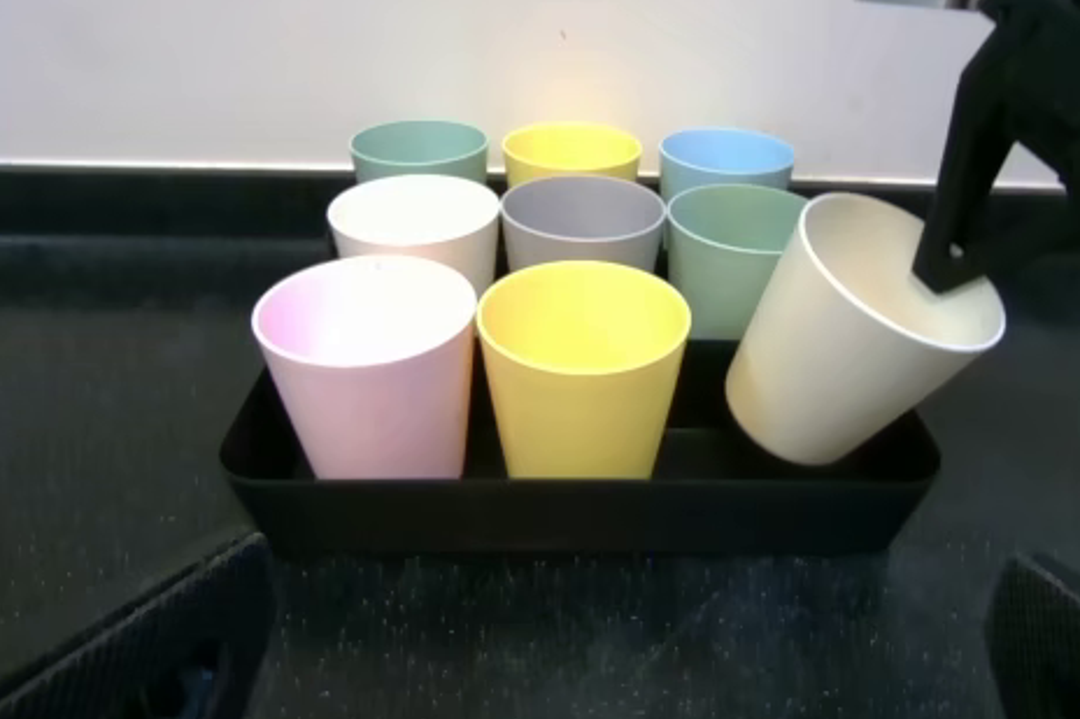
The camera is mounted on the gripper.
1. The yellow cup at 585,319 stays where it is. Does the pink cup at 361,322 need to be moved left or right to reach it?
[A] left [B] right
[B]
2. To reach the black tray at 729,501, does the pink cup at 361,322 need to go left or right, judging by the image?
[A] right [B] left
[A]
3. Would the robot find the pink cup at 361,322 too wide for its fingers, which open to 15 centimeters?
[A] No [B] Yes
[A]
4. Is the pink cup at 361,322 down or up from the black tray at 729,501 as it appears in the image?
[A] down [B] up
[B]
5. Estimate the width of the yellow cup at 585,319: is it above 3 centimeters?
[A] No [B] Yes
[B]
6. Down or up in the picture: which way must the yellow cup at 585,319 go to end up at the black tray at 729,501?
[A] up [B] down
[B]
